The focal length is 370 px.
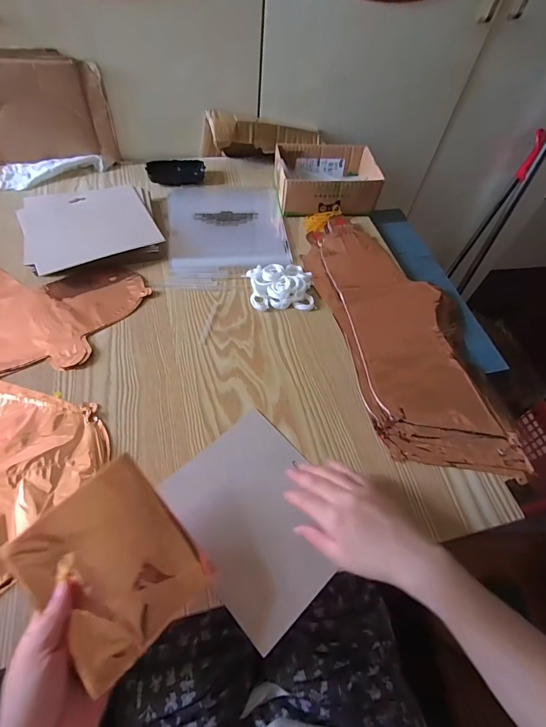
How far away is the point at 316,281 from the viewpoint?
2.037 feet

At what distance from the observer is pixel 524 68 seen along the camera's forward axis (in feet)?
2.907

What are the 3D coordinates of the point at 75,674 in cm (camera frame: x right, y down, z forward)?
(-14.4, 22.6, 27.0)

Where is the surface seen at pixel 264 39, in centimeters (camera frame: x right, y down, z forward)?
(-1.6, -59.5, 68.6)

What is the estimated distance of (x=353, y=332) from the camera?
22.50 inches

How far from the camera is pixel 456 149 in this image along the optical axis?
42.86 inches

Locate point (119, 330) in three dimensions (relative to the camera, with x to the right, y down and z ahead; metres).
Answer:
(-0.222, -0.048, 0.536)

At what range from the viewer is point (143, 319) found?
21.64 inches

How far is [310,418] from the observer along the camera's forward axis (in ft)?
1.595

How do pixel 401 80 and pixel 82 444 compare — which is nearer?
pixel 82 444

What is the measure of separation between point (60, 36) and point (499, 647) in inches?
38.66

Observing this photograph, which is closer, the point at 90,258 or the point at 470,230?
the point at 90,258

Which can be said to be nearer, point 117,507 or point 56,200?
point 117,507

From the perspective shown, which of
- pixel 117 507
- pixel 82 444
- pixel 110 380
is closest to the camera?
pixel 117 507

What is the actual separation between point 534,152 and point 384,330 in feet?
2.691

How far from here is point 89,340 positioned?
0.519 meters

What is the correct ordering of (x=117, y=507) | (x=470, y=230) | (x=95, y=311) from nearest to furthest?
(x=117, y=507) → (x=95, y=311) → (x=470, y=230)

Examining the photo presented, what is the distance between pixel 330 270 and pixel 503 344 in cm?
51.4

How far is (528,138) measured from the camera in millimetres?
976

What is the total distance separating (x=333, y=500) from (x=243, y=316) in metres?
0.311

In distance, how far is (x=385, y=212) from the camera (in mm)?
775

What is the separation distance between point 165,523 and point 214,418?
0.490 ft

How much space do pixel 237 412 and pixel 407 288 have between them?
0.362 meters
